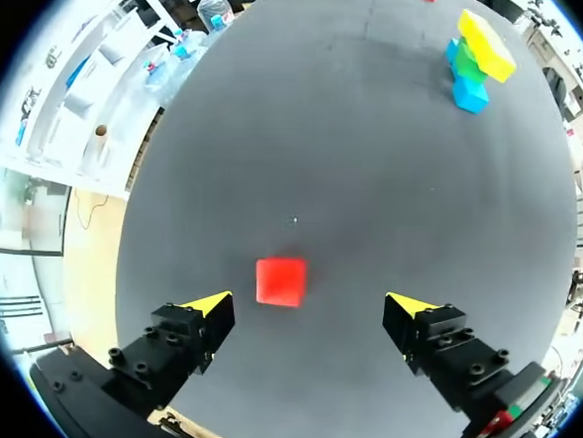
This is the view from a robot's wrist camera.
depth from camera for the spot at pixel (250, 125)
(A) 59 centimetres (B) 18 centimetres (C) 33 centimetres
B
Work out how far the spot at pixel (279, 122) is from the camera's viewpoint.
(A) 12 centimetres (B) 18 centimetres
B
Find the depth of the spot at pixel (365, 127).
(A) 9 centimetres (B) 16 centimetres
B
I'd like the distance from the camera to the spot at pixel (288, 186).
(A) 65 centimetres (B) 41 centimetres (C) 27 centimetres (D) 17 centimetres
D
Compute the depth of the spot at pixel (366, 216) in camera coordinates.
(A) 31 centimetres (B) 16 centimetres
B
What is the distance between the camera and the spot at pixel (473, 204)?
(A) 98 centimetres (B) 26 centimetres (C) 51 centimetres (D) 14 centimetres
D
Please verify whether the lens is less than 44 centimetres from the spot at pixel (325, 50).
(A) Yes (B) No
A
